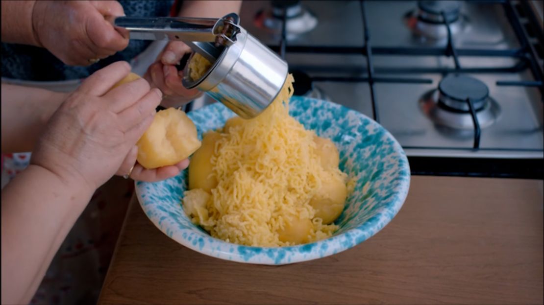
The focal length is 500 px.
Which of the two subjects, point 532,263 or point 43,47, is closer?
point 532,263

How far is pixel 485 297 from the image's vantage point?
0.74 meters

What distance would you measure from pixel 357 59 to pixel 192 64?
58 cm

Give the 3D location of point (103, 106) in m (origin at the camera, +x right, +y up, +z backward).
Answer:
(-0.21, 0.06, -0.64)

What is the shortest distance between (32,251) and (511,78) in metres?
1.07

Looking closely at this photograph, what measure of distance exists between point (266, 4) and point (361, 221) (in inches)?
34.6

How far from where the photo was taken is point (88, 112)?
2.06 feet

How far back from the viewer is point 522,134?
40.7 inches

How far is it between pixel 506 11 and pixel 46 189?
1279 mm

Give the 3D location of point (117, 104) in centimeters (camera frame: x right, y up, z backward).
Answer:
(-20, 6, -64)

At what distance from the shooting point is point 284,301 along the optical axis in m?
0.74

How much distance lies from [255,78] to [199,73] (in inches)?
4.0

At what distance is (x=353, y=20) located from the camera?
1.40 metres

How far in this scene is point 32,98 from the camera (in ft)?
3.22

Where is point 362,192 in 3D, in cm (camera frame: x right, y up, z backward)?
(15, -7, -82)

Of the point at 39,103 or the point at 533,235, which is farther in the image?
the point at 39,103

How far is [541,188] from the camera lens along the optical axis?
90cm

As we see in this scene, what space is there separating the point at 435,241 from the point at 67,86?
901mm

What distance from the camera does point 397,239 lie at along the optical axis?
2.71 ft

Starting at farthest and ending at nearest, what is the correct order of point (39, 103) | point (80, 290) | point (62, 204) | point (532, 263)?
point (80, 290) → point (39, 103) → point (532, 263) → point (62, 204)

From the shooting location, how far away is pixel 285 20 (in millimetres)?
1323

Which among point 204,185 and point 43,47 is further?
point 43,47

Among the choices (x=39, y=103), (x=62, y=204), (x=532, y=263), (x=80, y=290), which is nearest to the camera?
(x=62, y=204)
